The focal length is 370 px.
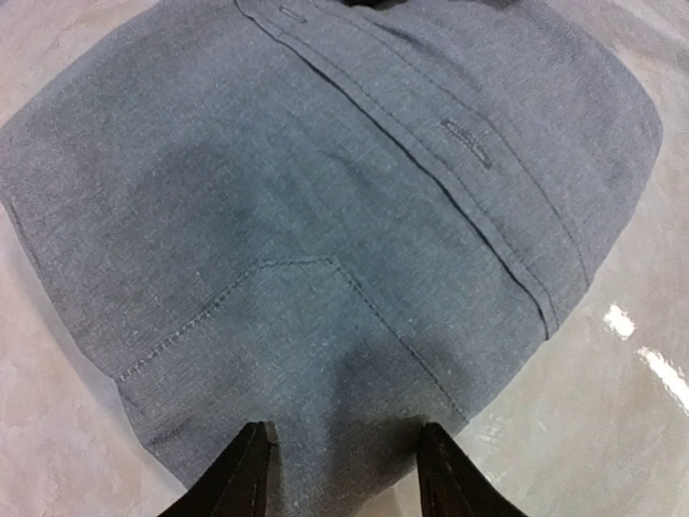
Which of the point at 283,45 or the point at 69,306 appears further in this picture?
the point at 283,45

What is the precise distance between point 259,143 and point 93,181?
0.200ft

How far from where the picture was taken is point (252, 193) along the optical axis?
0.107 metres

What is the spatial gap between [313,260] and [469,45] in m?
0.112

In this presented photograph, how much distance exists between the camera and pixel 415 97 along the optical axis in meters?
0.119

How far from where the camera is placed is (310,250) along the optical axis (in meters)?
0.102

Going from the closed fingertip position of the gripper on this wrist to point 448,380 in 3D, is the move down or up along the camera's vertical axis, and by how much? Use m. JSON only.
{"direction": "up", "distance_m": 0.018}

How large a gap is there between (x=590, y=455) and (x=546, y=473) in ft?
0.074

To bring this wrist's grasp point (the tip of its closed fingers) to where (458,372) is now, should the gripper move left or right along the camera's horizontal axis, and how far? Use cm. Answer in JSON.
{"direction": "right", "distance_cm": 3.1}

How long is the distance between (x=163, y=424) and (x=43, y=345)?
88 millimetres

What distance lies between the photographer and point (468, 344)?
3.69 inches

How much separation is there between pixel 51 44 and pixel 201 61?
0.604 feet

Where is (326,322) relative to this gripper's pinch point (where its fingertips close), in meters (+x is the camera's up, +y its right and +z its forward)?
(0.034, -0.004, 0.003)

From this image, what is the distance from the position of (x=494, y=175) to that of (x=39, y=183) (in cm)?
16.3

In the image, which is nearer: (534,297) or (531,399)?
(534,297)

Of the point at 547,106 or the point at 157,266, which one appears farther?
the point at 547,106

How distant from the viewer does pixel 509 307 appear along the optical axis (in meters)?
0.097

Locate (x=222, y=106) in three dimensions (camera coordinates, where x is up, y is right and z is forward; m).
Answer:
(0.051, -0.042, 0.117)

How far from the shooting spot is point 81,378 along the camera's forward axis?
11.7cm

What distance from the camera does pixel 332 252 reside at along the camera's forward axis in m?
0.102

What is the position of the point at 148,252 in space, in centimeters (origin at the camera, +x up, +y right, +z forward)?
(0.0, -5.8, 10.0)

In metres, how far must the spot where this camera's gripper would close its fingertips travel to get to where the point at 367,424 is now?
0.011

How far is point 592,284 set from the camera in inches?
5.20

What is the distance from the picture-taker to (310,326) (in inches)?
3.76

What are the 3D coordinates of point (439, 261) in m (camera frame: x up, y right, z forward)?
(-0.002, 0.027, 0.100)
